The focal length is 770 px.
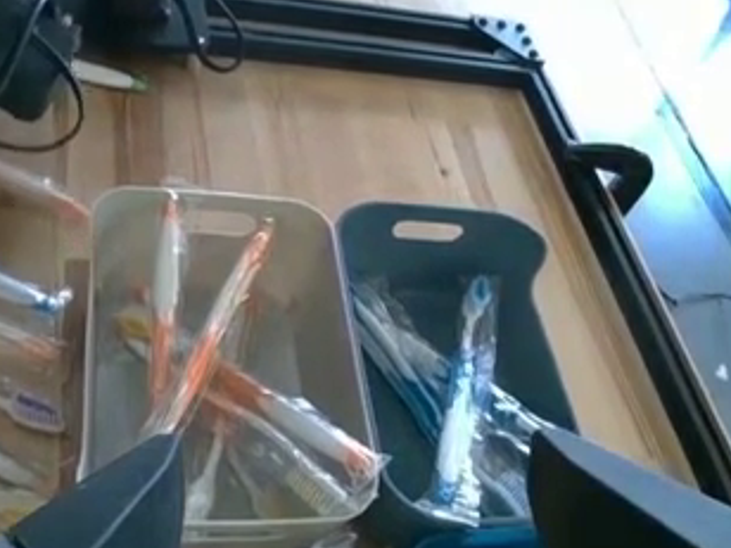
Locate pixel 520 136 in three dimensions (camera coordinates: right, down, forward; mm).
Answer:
(135, -120, 702)

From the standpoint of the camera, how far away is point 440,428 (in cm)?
40.8

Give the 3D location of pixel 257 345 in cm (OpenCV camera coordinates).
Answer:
(-6.7, 4.4, 46.7)

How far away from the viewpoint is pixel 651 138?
2.372 metres

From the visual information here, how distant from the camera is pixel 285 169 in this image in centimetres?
58.7

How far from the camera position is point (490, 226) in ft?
1.652

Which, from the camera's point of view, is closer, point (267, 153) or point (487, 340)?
point (487, 340)

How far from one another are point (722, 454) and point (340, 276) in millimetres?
294

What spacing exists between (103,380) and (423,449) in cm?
19.2

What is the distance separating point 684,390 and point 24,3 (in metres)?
0.486

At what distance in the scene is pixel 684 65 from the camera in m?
2.709

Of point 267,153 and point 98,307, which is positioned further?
point 267,153

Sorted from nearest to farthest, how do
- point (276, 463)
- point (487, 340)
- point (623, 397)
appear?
point (276, 463)
point (487, 340)
point (623, 397)

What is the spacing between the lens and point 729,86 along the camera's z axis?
106.60 inches

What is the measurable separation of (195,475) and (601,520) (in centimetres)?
31.5

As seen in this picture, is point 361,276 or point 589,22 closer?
point 361,276

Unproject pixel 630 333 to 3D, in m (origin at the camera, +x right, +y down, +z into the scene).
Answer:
(0.196, 0.045, 0.590)

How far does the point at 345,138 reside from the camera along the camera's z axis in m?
0.629

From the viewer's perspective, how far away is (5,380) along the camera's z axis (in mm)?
404

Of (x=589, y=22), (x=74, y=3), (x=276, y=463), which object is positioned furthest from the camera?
(x=589, y=22)

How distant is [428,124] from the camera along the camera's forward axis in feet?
2.207

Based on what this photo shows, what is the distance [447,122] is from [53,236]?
1.160 ft

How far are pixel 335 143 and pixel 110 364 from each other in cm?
28.0
